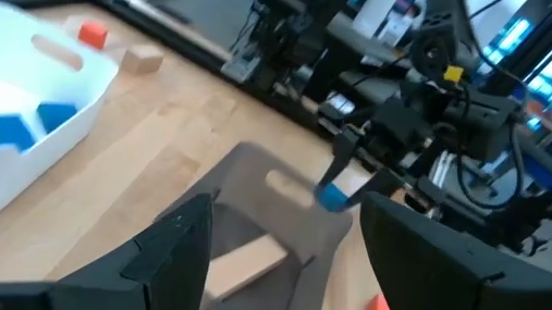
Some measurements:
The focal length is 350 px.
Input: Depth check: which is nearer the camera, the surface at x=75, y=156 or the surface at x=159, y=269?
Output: surface at x=159, y=269
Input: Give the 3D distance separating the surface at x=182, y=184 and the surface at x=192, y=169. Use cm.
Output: 3.4
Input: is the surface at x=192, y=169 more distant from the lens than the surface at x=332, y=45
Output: no
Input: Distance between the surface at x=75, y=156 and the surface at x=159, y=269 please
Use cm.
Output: 32.4
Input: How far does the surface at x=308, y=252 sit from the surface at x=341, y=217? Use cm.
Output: 5.6
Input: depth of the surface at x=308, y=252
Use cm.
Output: 38.6
